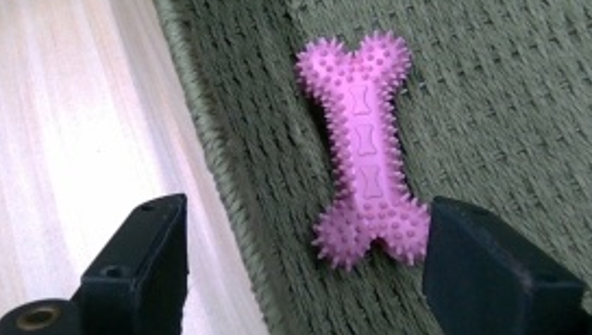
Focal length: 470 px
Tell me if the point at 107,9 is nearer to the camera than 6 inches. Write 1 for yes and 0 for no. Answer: 0
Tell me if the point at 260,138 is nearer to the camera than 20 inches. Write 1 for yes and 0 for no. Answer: 1
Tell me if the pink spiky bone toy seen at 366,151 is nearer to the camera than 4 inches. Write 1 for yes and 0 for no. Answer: 0
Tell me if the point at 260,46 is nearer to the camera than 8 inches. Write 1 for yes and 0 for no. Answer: 0
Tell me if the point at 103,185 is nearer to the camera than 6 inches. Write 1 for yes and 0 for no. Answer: 0
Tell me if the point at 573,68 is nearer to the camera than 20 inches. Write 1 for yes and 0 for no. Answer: 1
